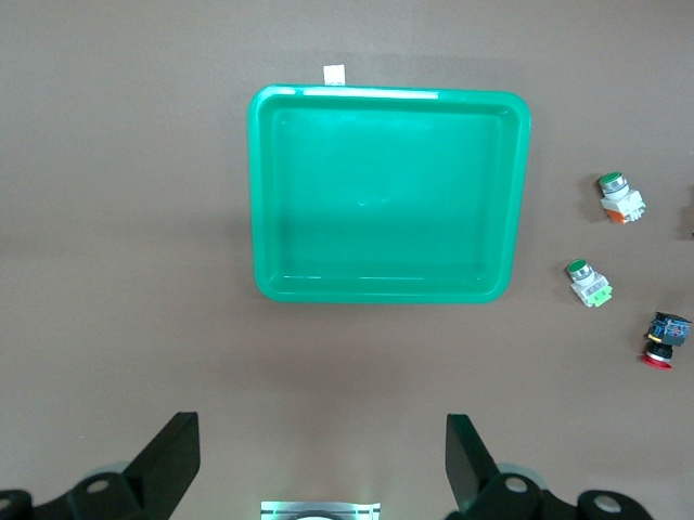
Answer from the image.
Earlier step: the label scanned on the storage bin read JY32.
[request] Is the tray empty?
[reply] Yes, there is nothing in the tray.
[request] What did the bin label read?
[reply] The storage bin label read JY32.
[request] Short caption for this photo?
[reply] Green tray and small parts
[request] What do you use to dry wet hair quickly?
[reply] A hair dryer
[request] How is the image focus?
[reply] Mostly sharp
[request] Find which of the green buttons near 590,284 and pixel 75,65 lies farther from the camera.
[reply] The green buttons near 590,284
